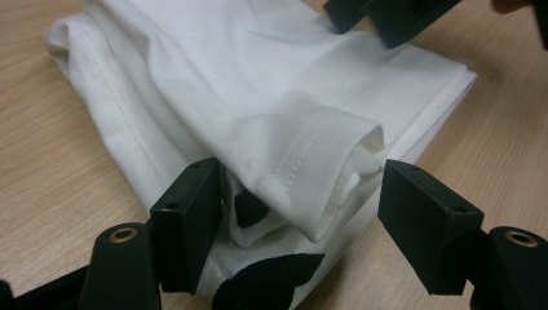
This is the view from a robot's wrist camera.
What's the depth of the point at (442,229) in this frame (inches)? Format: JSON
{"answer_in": 2.4}
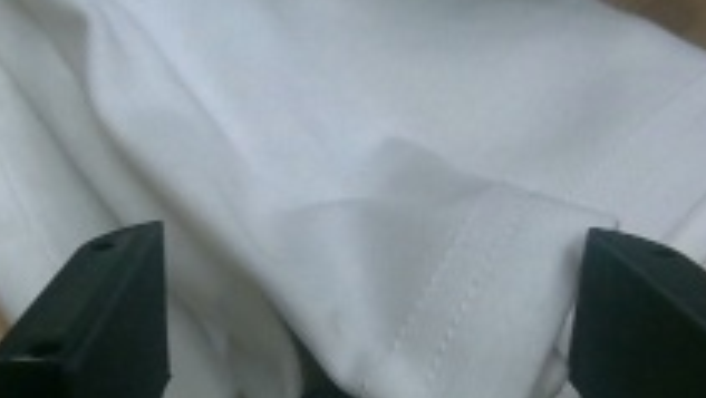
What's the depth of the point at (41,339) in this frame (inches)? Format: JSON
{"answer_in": 2.6}
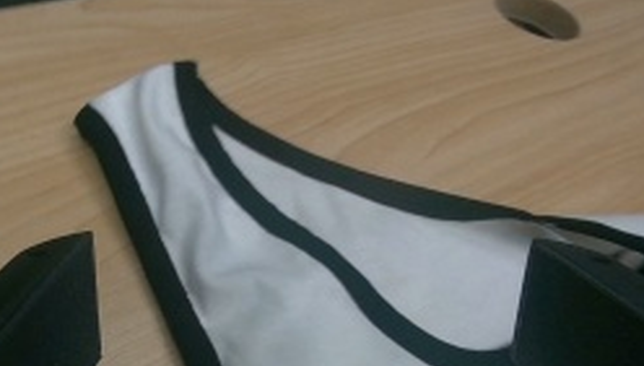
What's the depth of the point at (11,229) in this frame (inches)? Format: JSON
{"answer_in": 6.3}
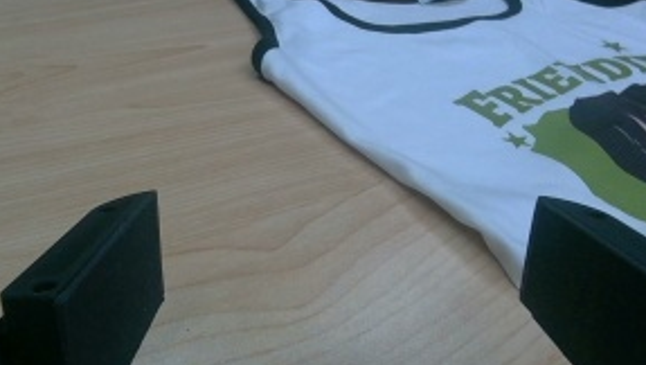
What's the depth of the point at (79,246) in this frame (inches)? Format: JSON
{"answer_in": 2.8}
